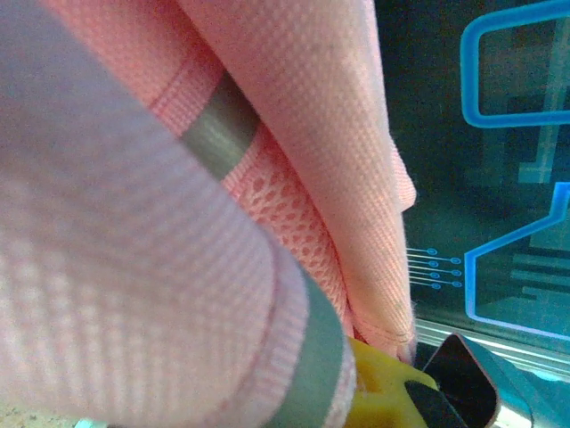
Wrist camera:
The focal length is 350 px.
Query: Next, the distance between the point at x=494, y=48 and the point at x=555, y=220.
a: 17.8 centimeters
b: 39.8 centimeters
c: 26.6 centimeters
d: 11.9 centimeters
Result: c: 26.6 centimeters
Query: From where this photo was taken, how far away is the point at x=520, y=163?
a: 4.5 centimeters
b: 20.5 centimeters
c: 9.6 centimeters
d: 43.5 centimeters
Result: d: 43.5 centimeters
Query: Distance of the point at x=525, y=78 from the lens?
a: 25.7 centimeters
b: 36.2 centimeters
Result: b: 36.2 centimeters
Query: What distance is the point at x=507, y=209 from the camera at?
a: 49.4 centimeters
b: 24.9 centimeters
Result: a: 49.4 centimeters
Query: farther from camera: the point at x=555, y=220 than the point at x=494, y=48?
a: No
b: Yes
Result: b: Yes
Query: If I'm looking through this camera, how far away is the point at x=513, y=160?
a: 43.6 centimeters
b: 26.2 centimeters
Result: a: 43.6 centimeters
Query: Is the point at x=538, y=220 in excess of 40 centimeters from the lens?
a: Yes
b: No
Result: a: Yes
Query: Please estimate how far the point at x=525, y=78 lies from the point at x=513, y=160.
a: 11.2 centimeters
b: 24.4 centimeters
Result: a: 11.2 centimeters
